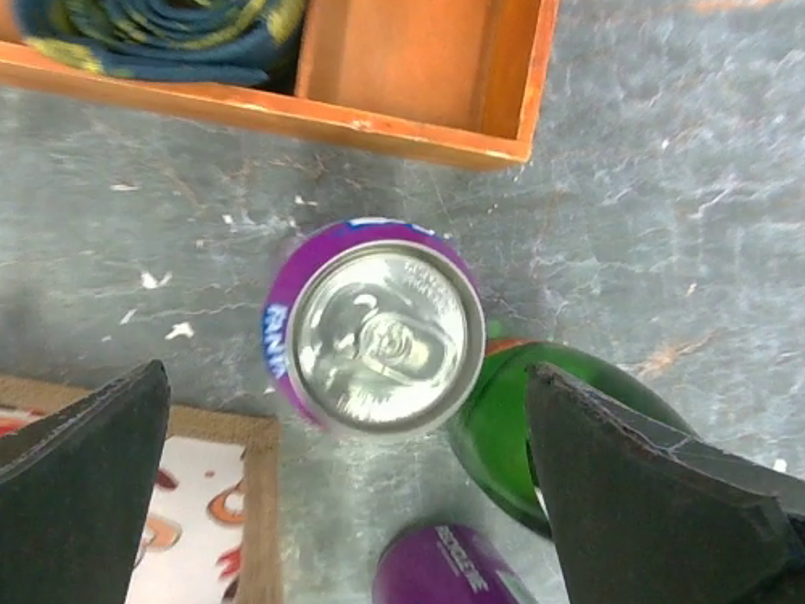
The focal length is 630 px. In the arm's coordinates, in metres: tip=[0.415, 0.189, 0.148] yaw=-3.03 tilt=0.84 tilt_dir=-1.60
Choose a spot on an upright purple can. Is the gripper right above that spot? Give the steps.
Upright purple can: at (377, 330)
Spot straight below the gripper: (334, 375)
Offset right in the image ≈ 0.011 m
Offset up in the image ≈ 0.012 m
Image right, in the arm's axes = (cos(yaw), sin(yaw)) = (cos(-3.03), sin(-3.03)) = (-0.994, -0.111)
Image up, in the arm's axes = (-sin(yaw), cos(yaw)) = (0.111, -0.994)
Move = offset right × image right + offset up × image up = 0.011 × (-0.994, -0.111) + 0.012 × (0.111, -0.994) = (-0.010, -0.013) m
Goal = tip + move = (0.415, 0.189) + (-0.010, -0.013) = (0.405, 0.176) m
Length of the move = √((-0.010)² + (-0.013)²) = 0.016 m
Lined up (within 0.02 m)? 0.016 < 0.02, so yes
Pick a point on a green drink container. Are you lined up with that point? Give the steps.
Green drink container: at (499, 426)
Spot straight below the gripper: (334, 375)
Offset right in the image ≈ 0.063 m
Offset up in the image ≈ -0.025 m
Image right, in the arm's axes = (cos(yaw), sin(yaw)) = (cos(-3.03), sin(-3.03)) = (-0.994, -0.111)
Image up, in the arm's axes = (-sin(yaw), cos(yaw)) = (0.111, -0.994)
Move = offset right × image right + offset up × image up = 0.063 × (-0.994, -0.111) + (-0.025) × (0.111, -0.994) = (-0.065, 0.018) m
Goal = tip + move = (0.415, 0.189) + (-0.065, 0.018) = (0.350, 0.207) m
Length of the move = √((-0.065)² + 0.018²) = 0.067 m
Lined up (within 0.02 m)? 0.067 ≥ 0.02, so no
